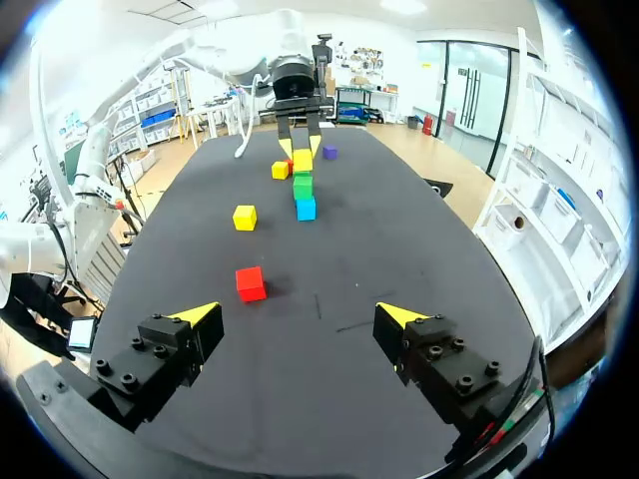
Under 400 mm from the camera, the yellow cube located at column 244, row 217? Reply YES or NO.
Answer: YES.
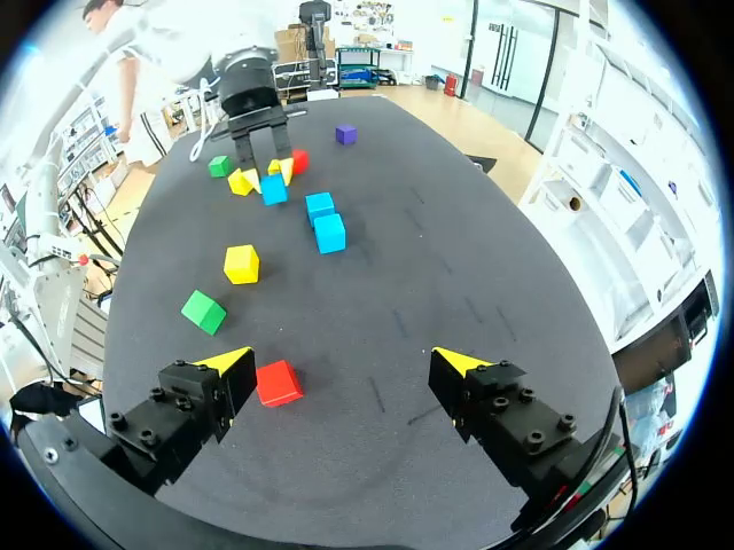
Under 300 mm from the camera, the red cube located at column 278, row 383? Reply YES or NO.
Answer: YES.
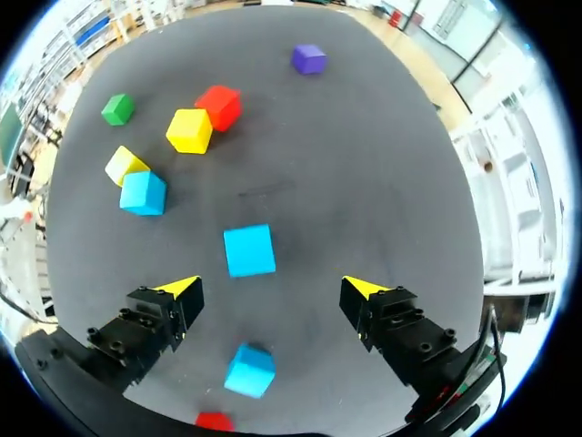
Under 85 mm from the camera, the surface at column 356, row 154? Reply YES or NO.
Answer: NO.
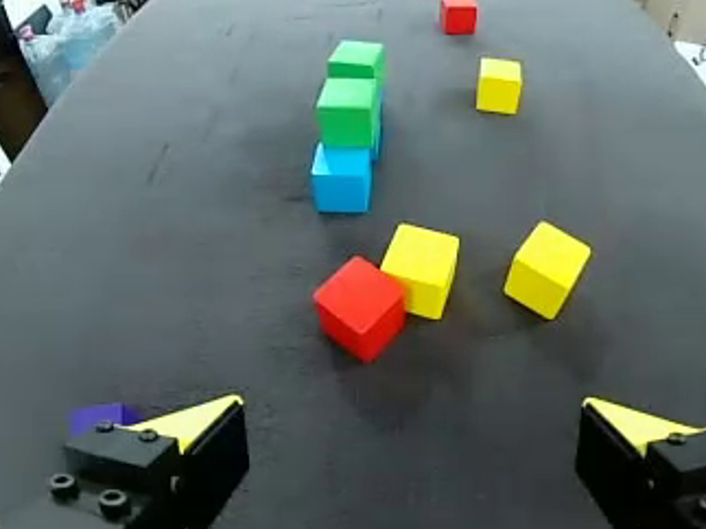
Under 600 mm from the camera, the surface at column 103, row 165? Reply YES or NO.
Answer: YES.
